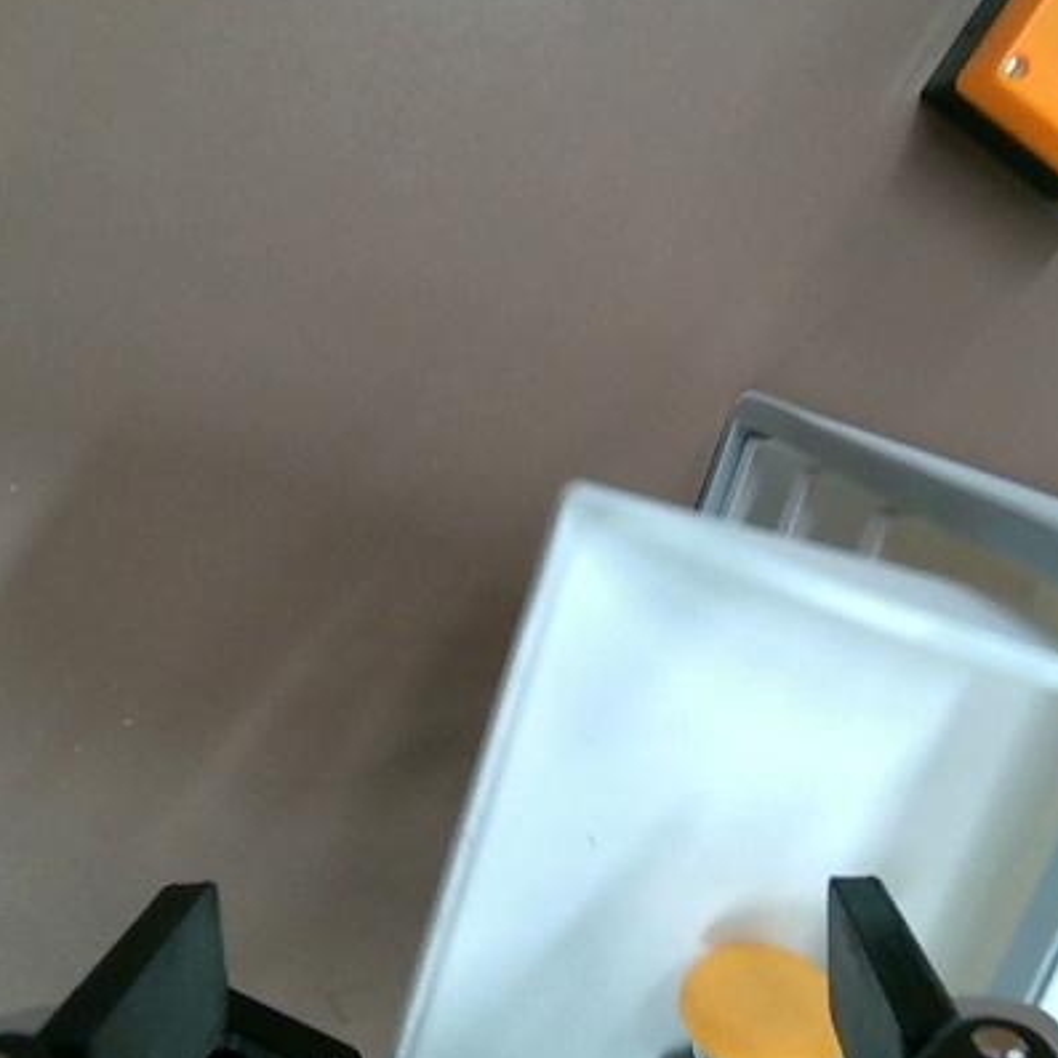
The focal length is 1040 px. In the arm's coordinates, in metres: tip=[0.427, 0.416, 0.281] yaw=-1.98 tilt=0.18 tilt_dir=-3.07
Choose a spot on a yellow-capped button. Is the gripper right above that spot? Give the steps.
Yellow-capped button: pixel (755, 1003)
Spot straight below the gripper: (517, 749)
Error right in the image ≈ 0.051 m
Error up in the image ≈ -0.065 m
Image right, in the arm's axes = (cos(yaw), sin(yaw)) = (cos(-1.98), sin(-1.98)) = (-0.398, -0.917)
Image up, in the arm's axes = (-sin(yaw), cos(yaw)) = (0.917, -0.398)
Move = error right * image right + error up * image up = 0.051 * (-0.398, -0.917) + (-0.065) * (0.917, -0.398) = (-0.080, -0.021) m
New position = tip + move = (0.427, 0.416) + (-0.080, -0.021) = (0.347, 0.395) m
Distance to move = sqrt((-0.080)^2 + (-0.021)^2) = 0.083 m
Lined up (within 0.02 m)? 0.083 >= 0.02, so no
